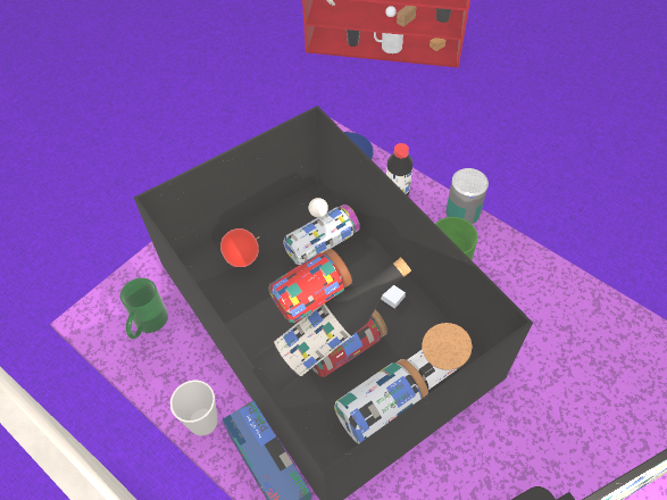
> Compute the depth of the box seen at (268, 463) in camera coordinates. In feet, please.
3.4
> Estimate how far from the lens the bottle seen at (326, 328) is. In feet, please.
3.6
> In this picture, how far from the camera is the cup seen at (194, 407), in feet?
3.8
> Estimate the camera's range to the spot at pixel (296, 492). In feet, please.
3.3
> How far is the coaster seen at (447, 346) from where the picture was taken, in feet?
3.8
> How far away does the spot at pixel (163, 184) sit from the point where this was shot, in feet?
3.9
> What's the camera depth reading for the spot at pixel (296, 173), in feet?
4.6
